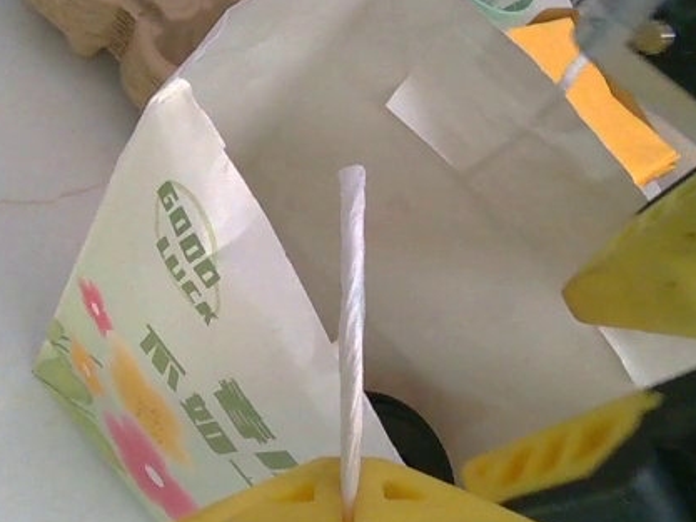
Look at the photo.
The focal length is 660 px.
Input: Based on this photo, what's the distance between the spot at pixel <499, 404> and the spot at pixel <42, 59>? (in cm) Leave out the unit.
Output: 35.7
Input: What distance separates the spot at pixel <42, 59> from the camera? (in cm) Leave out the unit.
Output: 42.5
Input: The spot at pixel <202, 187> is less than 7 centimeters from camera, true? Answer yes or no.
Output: No
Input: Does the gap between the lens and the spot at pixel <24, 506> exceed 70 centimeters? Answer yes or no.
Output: No
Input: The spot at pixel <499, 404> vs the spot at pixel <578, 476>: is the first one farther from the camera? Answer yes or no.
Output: Yes
